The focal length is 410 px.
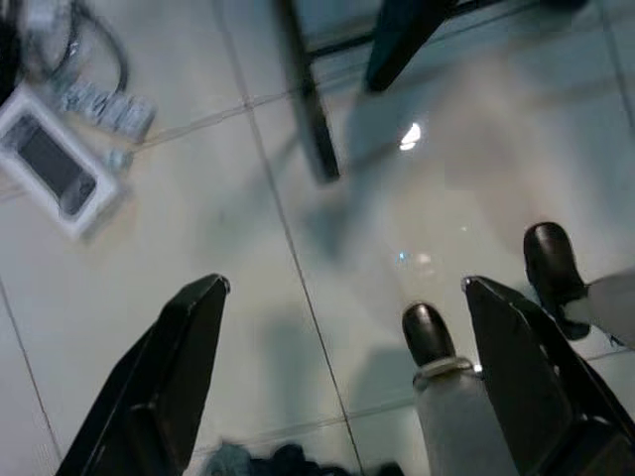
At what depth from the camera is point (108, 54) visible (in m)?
0.694

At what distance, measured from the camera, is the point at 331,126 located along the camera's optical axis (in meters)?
0.667

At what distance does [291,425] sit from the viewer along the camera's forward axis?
2.245ft

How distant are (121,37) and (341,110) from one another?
0.405m

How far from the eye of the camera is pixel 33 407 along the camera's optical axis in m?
0.742

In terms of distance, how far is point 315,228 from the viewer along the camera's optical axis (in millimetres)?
670

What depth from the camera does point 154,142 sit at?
27.39 inches

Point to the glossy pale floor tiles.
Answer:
[417,138]

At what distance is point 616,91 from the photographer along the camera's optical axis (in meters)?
0.627

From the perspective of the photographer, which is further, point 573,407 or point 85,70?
point 85,70

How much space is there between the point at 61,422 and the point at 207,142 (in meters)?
0.581

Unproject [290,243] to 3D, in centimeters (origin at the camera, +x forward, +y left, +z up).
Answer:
(67.7, 4.8, -1.1)

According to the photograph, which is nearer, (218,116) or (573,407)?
(573,407)

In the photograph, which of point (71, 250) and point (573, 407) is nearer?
point (573, 407)

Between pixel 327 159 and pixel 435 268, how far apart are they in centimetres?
25.0

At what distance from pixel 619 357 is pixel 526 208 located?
27.6 cm

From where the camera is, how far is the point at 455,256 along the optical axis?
650 mm

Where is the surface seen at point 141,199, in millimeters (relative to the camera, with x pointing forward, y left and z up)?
(705, 312, 65)
